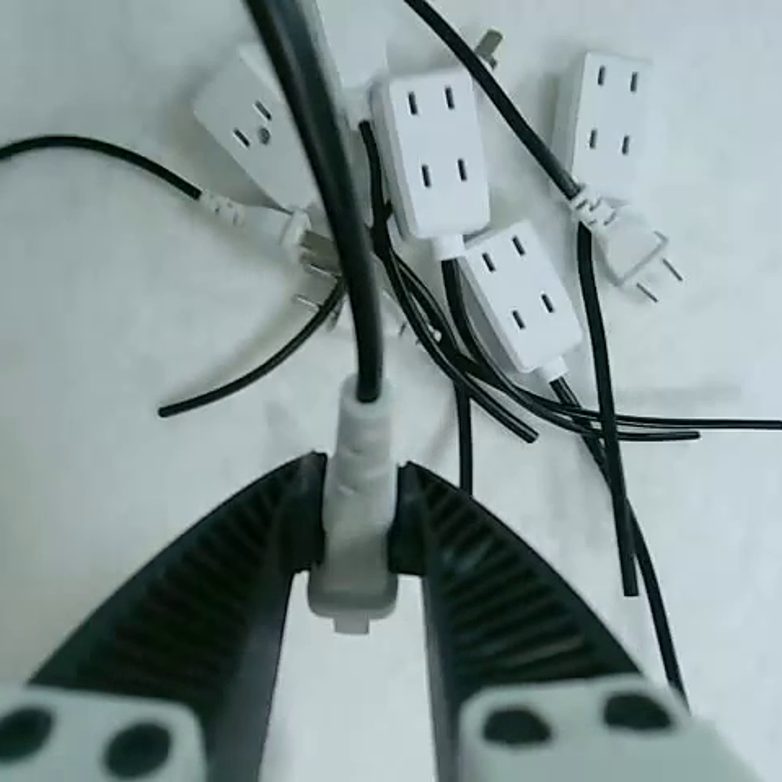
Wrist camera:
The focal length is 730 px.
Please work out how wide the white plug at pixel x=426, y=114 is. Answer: Maybe 33 mm.
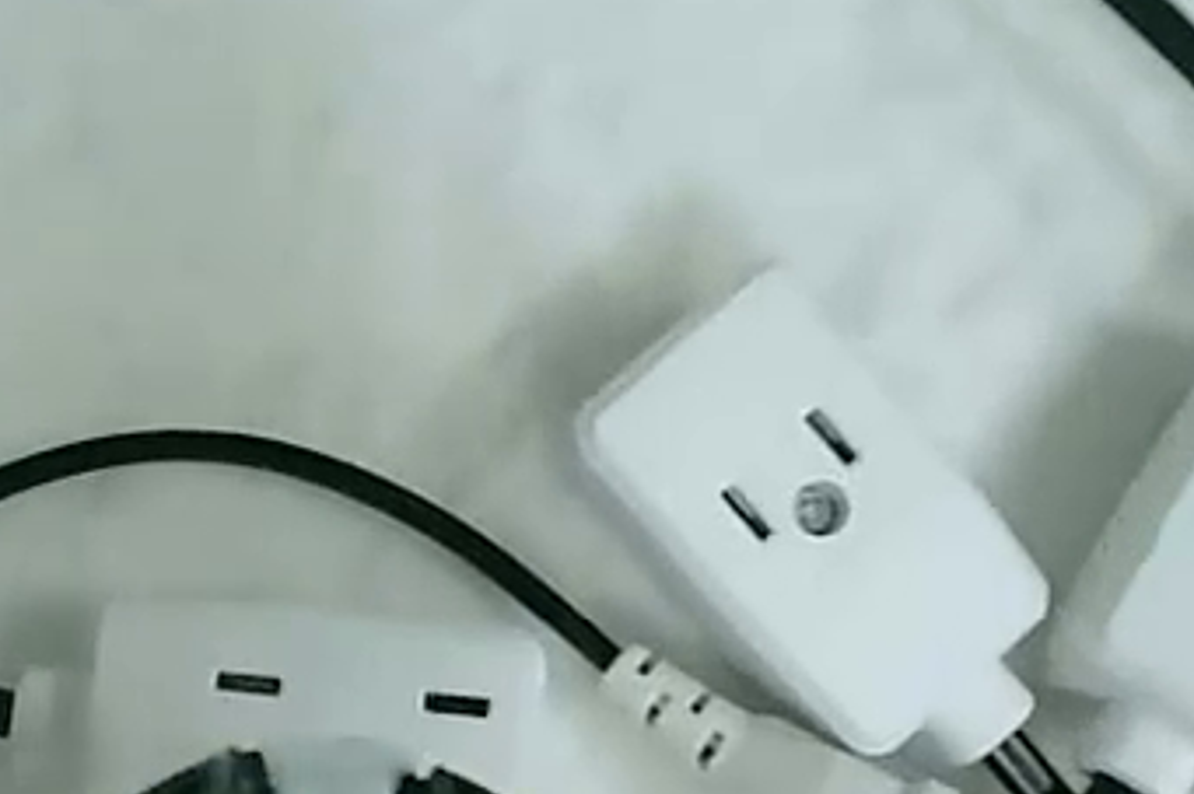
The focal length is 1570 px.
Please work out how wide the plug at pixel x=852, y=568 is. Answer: Maybe 30 mm.
